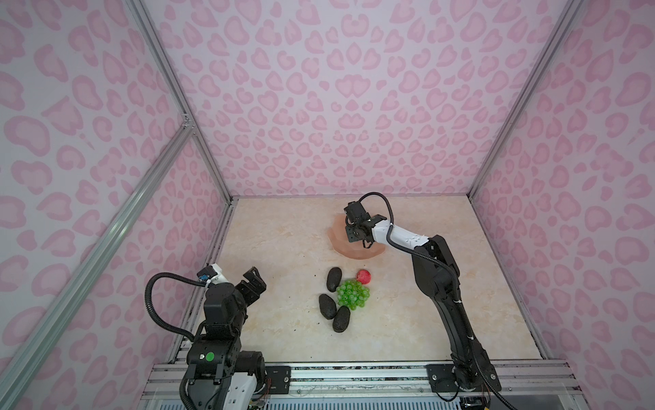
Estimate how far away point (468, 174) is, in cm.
118.3
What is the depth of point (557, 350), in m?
0.81
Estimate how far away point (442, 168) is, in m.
1.15
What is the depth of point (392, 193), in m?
1.26
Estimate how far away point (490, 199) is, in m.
1.14
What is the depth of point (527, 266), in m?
0.93
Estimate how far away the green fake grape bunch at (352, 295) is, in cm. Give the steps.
Edges: (341, 284), (363, 306)
Actual size ≈ 10.4 cm
Apparent size = √((363 − 341)² + (306 − 284)²) = 31 px
Focal length ≈ 260 px
Distance from the camera = focal length × actual size ÷ apparent size = 260 × 10.4 ÷ 31 = 87.2 cm
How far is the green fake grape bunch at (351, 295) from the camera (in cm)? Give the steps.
Edges: (341, 305), (361, 285)
Actual size ≈ 9.8 cm
Apparent size = √((361 − 341)² + (305 − 285)²) = 28 px
Distance from the camera = focal length × actual size ÷ apparent size = 260 × 9.8 ÷ 28 = 91.0 cm
